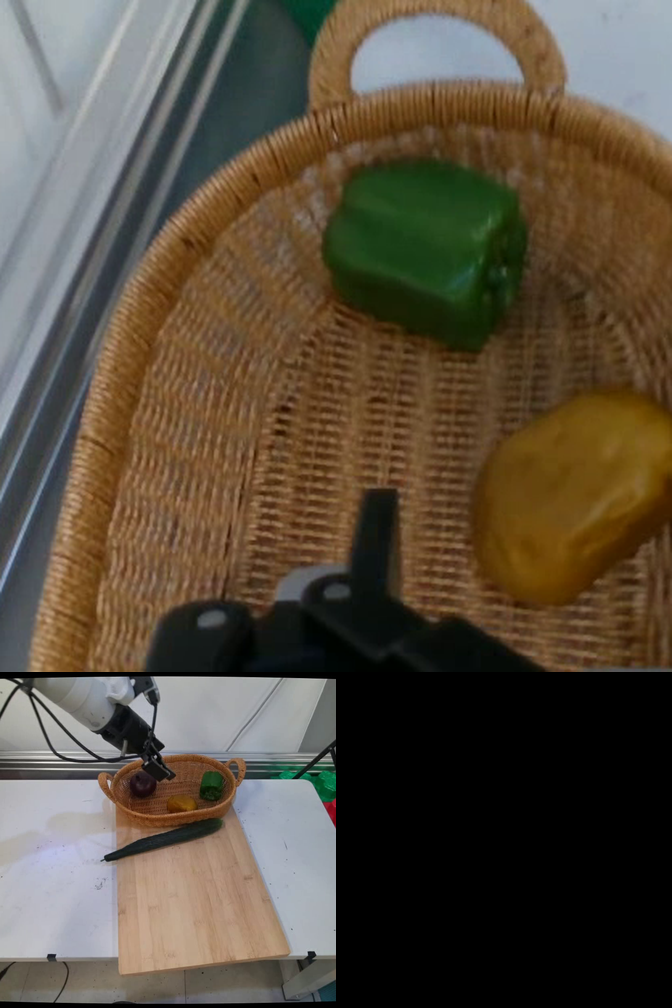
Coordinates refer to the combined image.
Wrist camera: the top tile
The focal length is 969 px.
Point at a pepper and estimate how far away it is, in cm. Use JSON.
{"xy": [425, 248], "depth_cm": 38.7}
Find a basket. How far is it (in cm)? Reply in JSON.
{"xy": [171, 443], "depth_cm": 41.9}
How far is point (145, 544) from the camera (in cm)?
39.8
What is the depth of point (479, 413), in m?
0.420
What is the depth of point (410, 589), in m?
0.396
